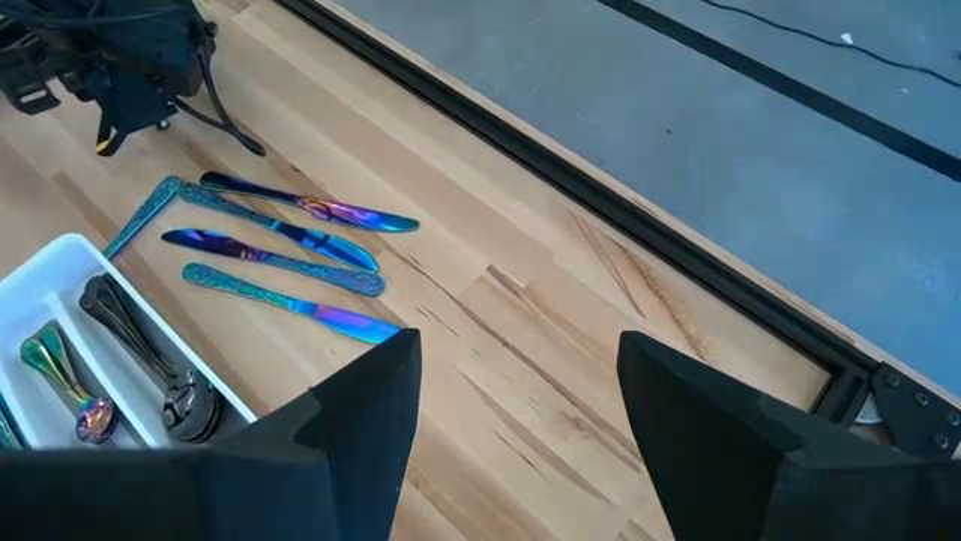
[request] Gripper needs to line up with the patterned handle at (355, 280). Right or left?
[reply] Left
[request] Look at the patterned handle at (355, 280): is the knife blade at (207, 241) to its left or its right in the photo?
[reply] Left
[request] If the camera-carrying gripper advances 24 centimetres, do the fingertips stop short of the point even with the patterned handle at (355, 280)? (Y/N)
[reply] Y
